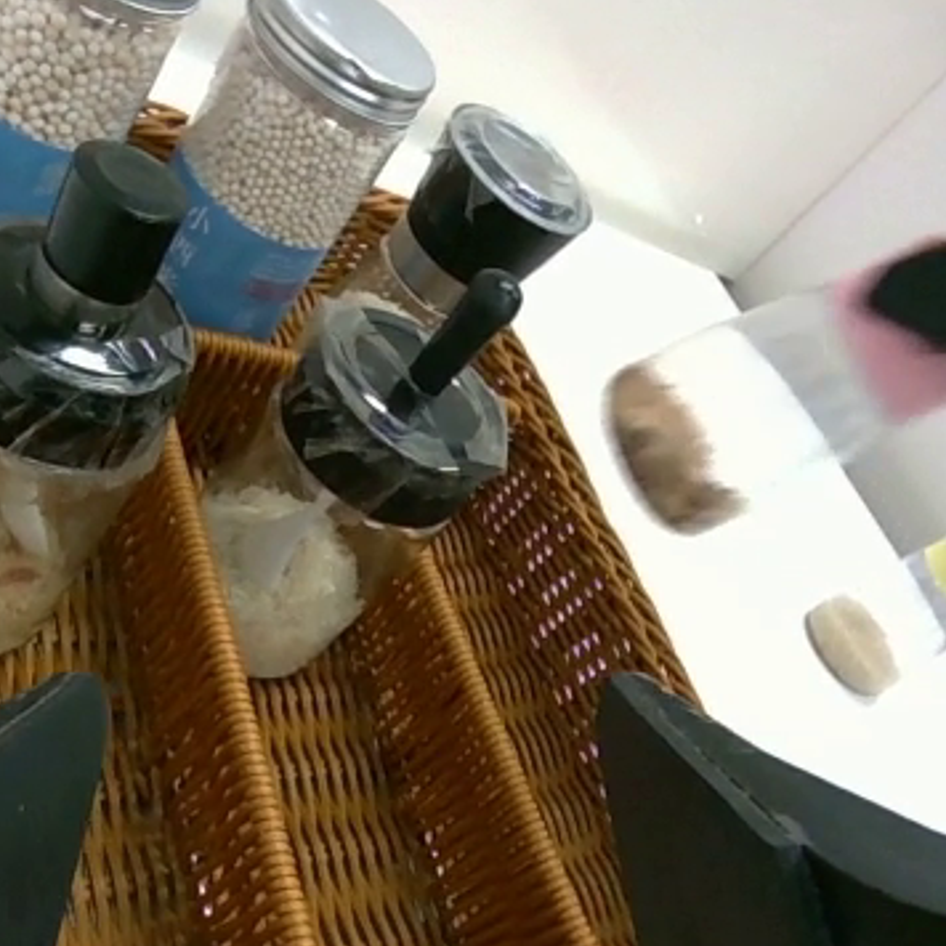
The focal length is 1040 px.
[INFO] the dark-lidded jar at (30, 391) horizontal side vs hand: left
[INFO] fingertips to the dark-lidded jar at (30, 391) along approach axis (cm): 8
